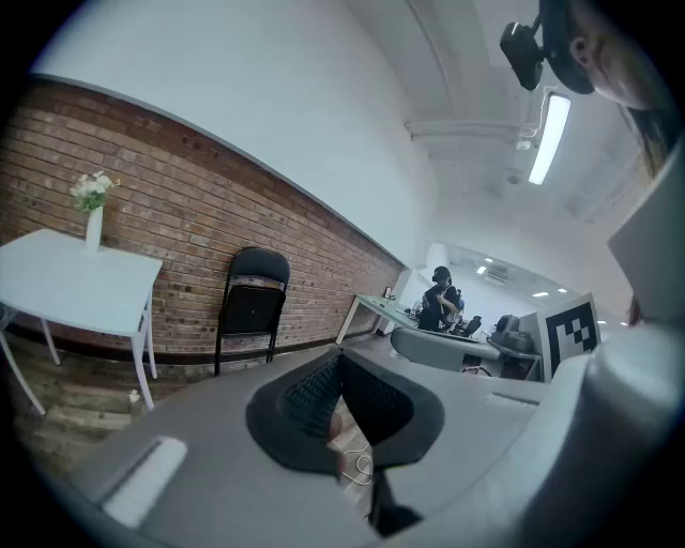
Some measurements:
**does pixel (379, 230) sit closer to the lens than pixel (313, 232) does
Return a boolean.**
false

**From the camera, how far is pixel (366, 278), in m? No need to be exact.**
2.2 m

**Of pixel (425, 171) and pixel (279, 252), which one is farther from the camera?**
pixel (425, 171)

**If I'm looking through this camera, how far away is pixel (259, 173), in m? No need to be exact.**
0.8 m

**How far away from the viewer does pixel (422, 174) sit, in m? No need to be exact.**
2.1 m

